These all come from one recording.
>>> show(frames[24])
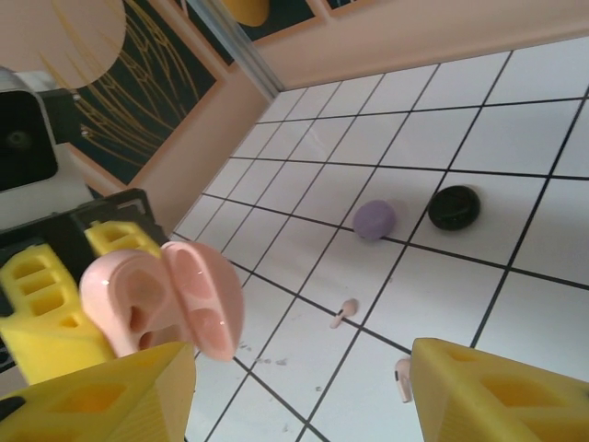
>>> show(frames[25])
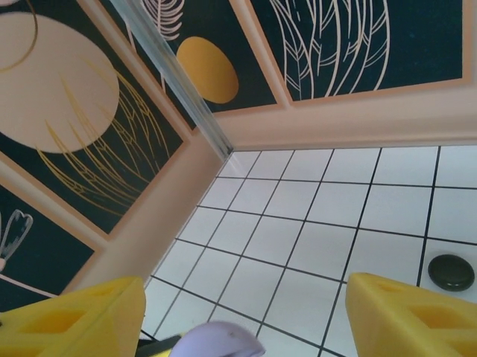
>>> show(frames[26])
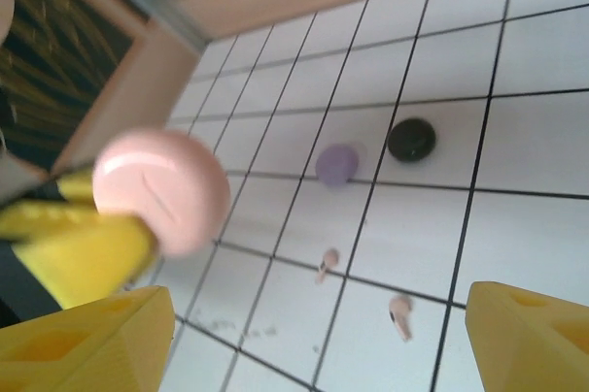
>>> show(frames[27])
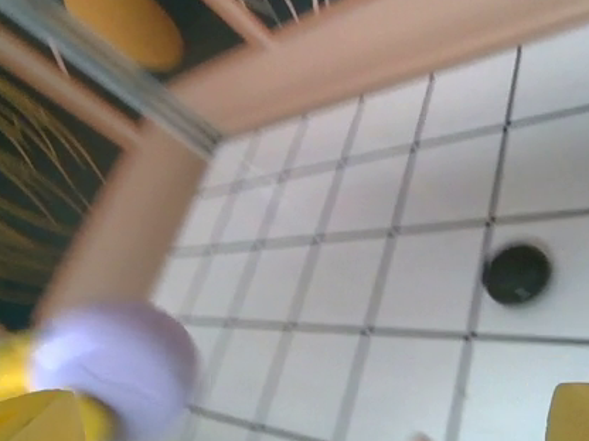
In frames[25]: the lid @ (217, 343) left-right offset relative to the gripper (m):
left by 0.011
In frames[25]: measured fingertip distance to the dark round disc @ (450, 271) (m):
0.401
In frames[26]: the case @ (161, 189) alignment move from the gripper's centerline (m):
left by 0.052 / up by 0.008
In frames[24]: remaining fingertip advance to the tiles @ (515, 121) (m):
0.331
